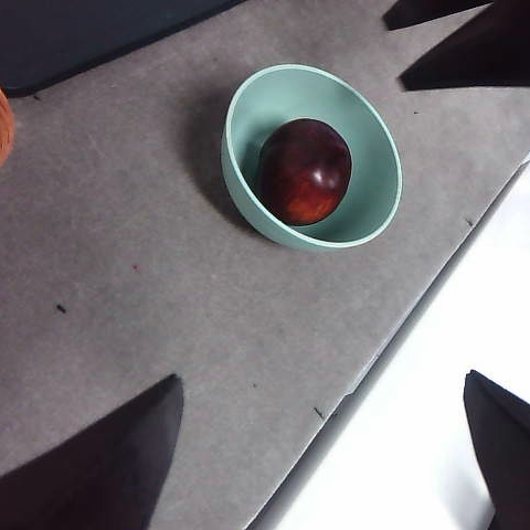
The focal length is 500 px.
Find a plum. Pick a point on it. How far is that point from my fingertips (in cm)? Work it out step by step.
Where the fingertips would meet: at (329, 386), depth ≈ 12.3 cm
Plum: at (304, 170), depth ≈ 29.5 cm
Ahead = object depth - fingertip depth = 29.5 - 12.3 = 17.2 cm
Right of the fingertips ≈ -1.3 cm
Down from the fingertips ≈ -8.6 cm
Total distance = sqrt(ahead^2 + right^2 + down^2) = sqrt(17.2^2 + (-1.3)^2 + (-8.6)^2) = 19.3 cm
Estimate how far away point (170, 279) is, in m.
0.292
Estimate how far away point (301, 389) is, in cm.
31.1
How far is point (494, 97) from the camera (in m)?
0.503
